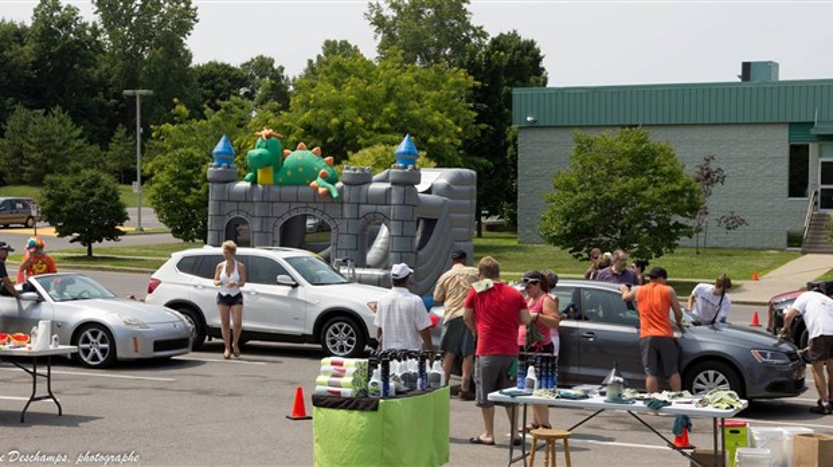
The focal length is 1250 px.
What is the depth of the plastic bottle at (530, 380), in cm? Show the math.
Edges: (532, 365), (531, 391)
Actual span ≈ 22.0 cm
Apparent span = √((532 − 531)² + (391 − 365)²) = 26 px
Depth = focal length × actual span / apparent span = 1250 × 22.0 / 26 = 1057.7 cm
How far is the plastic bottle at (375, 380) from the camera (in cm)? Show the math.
Edges: (375, 368), (375, 396)
Actual span ≈ 20.8 cm
Apparent span = 396 − 368 = 28 px
Depth = focal length × actual span / apparent span = 1250 × 20.8 / 28 = 928.6 cm
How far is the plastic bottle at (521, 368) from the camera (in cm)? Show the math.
Edges: (524, 354), (519, 388)
Actual span ≈ 29.3 cm
Apparent span = √((524 − 519)² + (388 − 354)²) = 34 px
Depth = focal length × actual span / apparent span = 1250 × 29.3 / 34 = 1077.2 cm
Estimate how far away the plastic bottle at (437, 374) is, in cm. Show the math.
Edges: (437, 356), (439, 387)
Actual span ≈ 24.9 cm
Apparent span = √((439 − 437)² + (387 − 356)²) = 31 px
Depth = focal length × actual span / apparent span = 1250 × 24.9 / 31 = 1004.0 cm
